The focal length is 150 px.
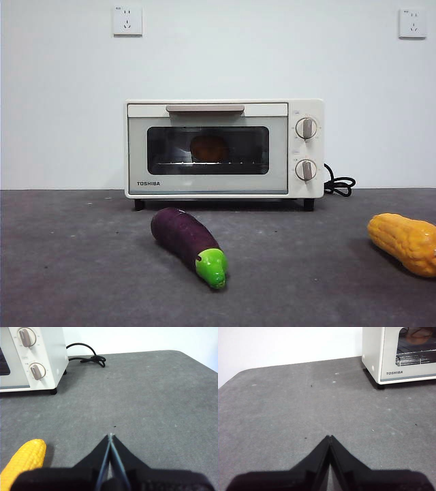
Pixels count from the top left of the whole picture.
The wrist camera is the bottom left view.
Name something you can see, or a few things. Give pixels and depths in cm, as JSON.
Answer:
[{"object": "table", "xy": [153, 395], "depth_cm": 41.4}, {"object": "yellow vegetable", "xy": [25, 460], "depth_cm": 20.6}]

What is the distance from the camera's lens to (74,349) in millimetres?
724

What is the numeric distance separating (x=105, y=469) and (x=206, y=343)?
35.13 inches

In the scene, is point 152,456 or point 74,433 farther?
point 74,433

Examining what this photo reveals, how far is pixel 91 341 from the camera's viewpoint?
0.706 metres

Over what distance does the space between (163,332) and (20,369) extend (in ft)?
2.064

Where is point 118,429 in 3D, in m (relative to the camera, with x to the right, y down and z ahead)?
(0.014, 0.042, 0.307)

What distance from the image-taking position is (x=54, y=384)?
39.4 cm

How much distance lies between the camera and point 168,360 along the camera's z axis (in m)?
0.646

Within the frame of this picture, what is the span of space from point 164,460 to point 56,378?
0.323 m

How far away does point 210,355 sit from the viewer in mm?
806

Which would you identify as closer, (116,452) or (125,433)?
(116,452)

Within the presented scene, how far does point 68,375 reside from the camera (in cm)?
54.3

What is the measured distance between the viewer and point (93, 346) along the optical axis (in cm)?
72.0

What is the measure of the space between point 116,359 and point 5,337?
430 millimetres

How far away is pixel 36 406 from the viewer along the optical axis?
15.04 inches

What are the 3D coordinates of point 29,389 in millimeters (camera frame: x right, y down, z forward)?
(-210, -47, 393)

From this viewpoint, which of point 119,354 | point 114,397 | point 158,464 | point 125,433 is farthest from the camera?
point 119,354
